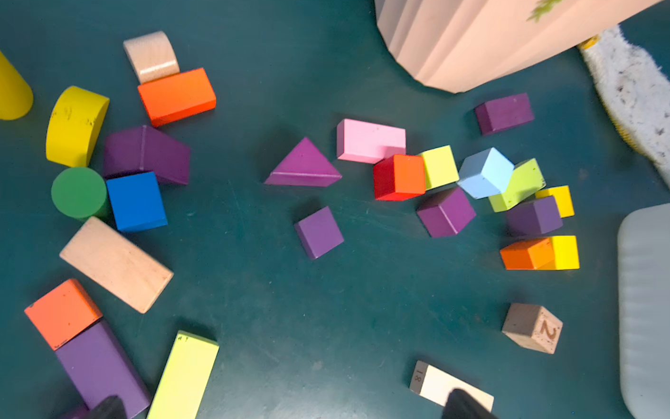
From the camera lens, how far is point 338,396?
0.833 feet

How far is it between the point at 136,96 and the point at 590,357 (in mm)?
496

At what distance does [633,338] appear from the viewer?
1.257 ft

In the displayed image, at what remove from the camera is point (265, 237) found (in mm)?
245

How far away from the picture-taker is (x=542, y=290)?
36.4cm

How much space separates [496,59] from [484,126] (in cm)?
8.4

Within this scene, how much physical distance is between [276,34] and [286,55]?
0.72 inches

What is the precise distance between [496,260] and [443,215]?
0.096m

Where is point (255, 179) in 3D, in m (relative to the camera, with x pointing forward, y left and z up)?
(0.248, 0.065, 0.022)

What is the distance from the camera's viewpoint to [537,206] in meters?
0.332

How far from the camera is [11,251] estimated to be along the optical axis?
172mm

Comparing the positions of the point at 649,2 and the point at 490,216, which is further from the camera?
the point at 490,216

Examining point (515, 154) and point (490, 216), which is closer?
point (490, 216)

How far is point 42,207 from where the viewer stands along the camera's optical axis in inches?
7.18

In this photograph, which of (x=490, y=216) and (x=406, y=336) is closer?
(x=406, y=336)

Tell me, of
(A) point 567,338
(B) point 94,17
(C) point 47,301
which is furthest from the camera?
(A) point 567,338

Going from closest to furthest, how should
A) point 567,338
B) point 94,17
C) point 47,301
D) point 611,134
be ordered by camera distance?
point 47,301 < point 94,17 < point 567,338 < point 611,134

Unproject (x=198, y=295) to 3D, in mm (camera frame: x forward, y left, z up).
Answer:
(218, 100, -59)

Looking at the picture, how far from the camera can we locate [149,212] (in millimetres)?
186

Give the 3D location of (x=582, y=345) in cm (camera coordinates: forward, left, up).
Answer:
(37.8, -25.3, -13.3)

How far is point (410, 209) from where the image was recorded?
0.308 m

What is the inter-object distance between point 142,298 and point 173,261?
3.9cm

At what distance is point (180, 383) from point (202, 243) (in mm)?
89
